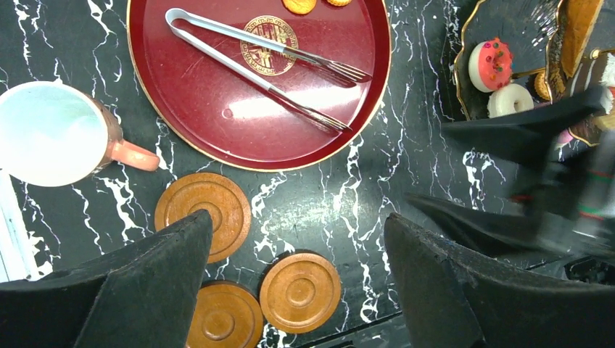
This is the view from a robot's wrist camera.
the pinkish cup camera distance (cm) ... 30.1
TCP lateral offset to the pink doughnut (cm) ... right: 25.6
TCP lateral offset to the pinkish cup (cm) ... left: 23.8
